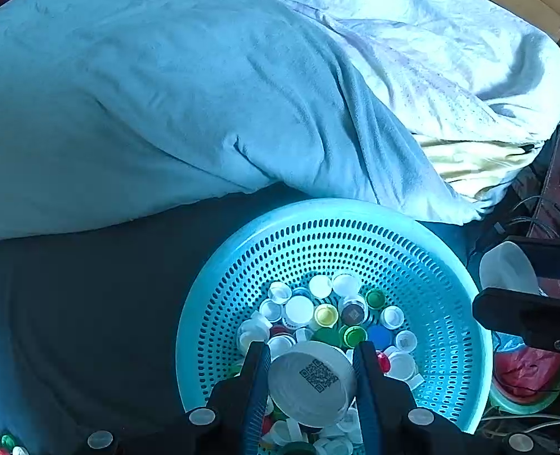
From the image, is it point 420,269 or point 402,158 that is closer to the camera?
point 420,269

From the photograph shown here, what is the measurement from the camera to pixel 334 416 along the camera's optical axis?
100mm

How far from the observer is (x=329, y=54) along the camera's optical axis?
489 millimetres

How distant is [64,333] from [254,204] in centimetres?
35.0

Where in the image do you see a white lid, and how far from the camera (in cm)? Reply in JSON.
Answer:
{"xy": [312, 382], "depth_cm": 10.4}

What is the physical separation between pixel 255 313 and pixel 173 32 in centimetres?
50.0

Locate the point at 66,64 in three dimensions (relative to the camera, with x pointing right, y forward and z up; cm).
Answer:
(-46.4, 57.0, 36.5)

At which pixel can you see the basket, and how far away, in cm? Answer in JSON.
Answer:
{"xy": [446, 280], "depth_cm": 37.8}

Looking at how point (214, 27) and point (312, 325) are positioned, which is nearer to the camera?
point (312, 325)

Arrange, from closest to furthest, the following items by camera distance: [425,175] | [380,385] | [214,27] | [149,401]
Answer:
[380,385] < [149,401] < [425,175] < [214,27]

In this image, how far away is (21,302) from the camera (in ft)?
1.39

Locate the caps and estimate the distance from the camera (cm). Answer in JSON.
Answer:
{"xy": [335, 313], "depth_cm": 42.6}

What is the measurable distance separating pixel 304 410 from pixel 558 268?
0.401 ft

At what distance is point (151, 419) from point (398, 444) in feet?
1.35

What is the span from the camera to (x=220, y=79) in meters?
0.49

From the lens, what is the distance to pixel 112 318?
43.0cm

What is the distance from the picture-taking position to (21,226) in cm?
45.5

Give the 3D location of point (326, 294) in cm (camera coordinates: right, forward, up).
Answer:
(6.1, 44.4, -8.8)

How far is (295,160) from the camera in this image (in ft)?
1.50

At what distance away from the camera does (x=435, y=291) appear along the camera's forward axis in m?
0.40
